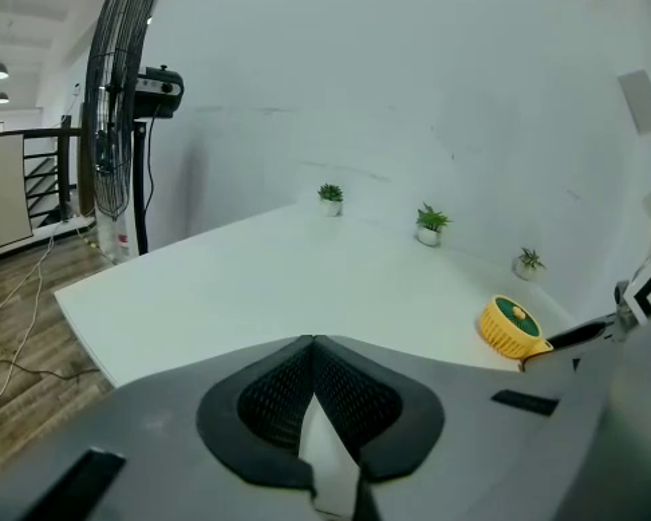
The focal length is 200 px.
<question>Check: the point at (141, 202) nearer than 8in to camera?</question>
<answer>no</answer>
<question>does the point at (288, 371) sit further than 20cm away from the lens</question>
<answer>no</answer>
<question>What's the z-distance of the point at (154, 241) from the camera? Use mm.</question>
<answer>867mm</answer>
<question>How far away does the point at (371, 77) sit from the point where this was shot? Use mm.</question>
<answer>428mm</answer>
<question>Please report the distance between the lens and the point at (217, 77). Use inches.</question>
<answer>19.7in</answer>
